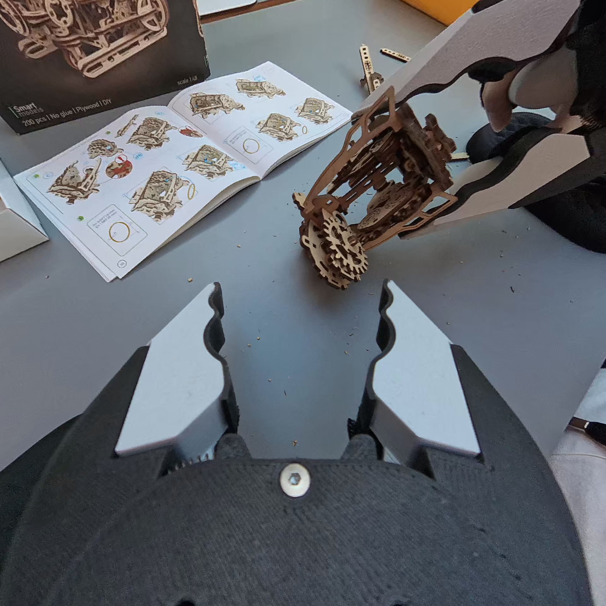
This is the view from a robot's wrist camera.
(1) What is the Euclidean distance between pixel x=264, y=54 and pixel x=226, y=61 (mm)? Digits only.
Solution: 51
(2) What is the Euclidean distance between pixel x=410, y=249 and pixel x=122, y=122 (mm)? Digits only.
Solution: 291
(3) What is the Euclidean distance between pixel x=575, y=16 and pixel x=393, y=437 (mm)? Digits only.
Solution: 205
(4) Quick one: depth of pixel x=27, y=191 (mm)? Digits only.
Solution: 210
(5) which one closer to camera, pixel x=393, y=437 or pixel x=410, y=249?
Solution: pixel x=393, y=437
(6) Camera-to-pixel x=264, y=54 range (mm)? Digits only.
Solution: 327
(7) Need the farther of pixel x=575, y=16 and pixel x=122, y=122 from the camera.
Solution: pixel x=122, y=122
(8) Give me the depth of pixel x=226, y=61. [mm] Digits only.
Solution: 313
